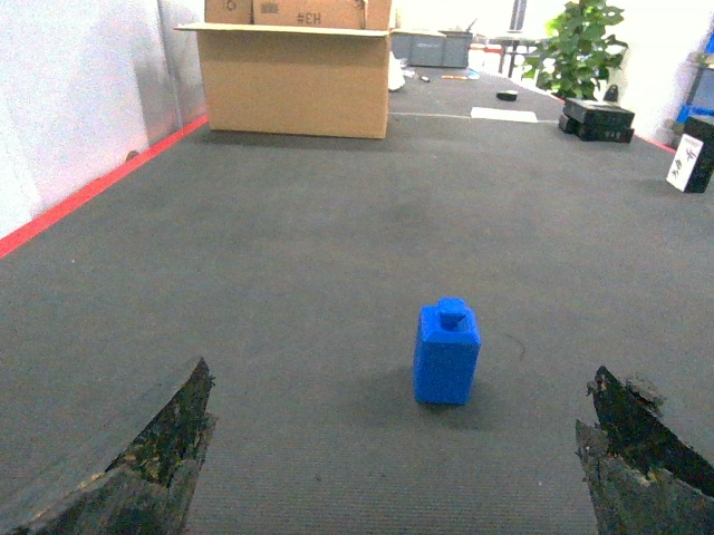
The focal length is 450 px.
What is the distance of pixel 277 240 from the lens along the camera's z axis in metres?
0.651

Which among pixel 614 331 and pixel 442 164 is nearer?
pixel 614 331

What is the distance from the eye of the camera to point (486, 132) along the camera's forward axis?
4.291 feet

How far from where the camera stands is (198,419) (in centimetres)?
9.3

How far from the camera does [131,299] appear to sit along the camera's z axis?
0.509 meters

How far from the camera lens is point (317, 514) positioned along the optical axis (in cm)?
30.4

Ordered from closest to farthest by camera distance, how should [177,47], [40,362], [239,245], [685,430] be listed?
[685,430] → [40,362] → [239,245] → [177,47]

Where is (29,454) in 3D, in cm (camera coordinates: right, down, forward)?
(-25.2, 13.1, 33.5)

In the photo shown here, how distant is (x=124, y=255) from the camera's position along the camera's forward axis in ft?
1.956

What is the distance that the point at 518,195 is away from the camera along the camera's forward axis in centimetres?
85.1

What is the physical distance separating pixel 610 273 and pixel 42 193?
865 mm

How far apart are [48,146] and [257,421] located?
25.73 inches

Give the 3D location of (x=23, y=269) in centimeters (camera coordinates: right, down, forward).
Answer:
(-42.8, -1.2, 55.9)

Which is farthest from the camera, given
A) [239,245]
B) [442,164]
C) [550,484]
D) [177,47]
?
[177,47]

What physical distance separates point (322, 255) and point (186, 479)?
0.532m

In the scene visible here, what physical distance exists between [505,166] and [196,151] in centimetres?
69.6

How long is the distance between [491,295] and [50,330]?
1.567ft

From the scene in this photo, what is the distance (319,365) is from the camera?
0.424 metres

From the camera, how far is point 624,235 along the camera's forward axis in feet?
2.328

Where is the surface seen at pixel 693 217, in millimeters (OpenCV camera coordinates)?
(572, -108, 789)

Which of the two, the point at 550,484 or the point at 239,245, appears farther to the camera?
the point at 239,245

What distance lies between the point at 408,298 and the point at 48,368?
1.196 feet
